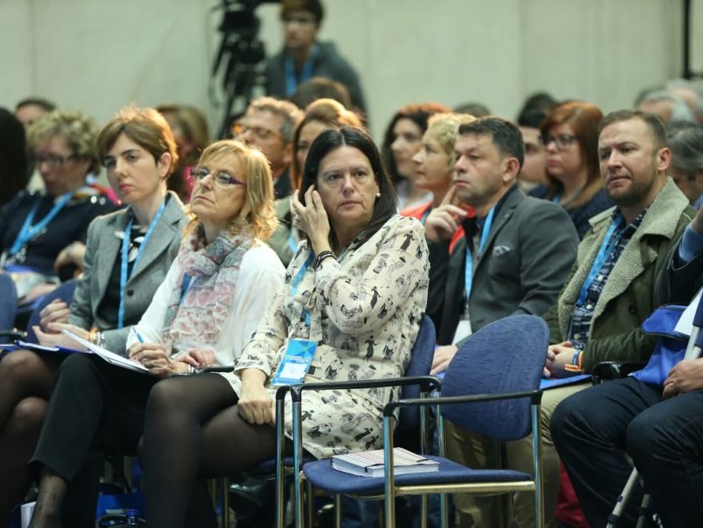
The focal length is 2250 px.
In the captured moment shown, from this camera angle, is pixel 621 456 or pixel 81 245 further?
pixel 81 245

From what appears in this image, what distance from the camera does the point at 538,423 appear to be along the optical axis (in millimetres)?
6256

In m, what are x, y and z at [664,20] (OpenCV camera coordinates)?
(2.25, -1.75, 16.13)

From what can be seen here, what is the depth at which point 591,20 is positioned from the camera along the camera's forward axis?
52.4ft

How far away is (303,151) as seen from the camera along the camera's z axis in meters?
9.96

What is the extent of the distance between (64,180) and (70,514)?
3.77m

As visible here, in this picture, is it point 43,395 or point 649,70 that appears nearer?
point 43,395

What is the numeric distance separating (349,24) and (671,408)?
32.1 ft

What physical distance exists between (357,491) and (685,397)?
1.10m

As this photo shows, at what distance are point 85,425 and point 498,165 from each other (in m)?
2.13

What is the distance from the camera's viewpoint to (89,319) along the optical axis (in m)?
9.14

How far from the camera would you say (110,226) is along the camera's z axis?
9.23 meters

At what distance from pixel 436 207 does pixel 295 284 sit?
2806 millimetres

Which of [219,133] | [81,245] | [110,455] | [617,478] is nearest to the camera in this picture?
[617,478]

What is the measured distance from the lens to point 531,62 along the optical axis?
16.0 metres

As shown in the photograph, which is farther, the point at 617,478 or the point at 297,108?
the point at 297,108

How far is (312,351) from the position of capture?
6.97 meters

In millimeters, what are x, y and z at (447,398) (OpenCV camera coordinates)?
(257, 358, 5988)

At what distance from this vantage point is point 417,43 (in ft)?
52.0

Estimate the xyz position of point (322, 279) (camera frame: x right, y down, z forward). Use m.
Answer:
(-0.09, 0.05, 6.85)

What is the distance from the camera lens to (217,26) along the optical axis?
50.9 feet

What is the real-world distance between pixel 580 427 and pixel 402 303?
2.19 feet

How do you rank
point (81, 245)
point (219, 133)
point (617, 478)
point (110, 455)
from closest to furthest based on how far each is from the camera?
point (617, 478)
point (110, 455)
point (81, 245)
point (219, 133)
